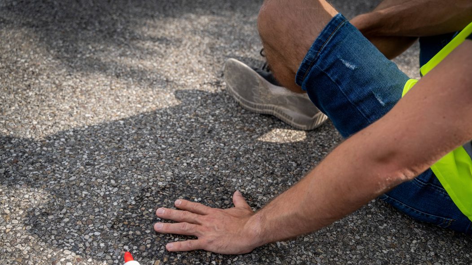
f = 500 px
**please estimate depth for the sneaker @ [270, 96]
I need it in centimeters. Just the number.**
115.6

